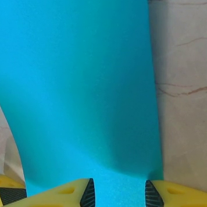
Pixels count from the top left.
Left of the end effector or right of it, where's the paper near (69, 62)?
To reach the paper near (69, 62), the hand has to go left.
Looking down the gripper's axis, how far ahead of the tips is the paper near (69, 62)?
The forward distance from the fingertips along the gripper's axis to the paper near (69, 62) is 1.8cm.
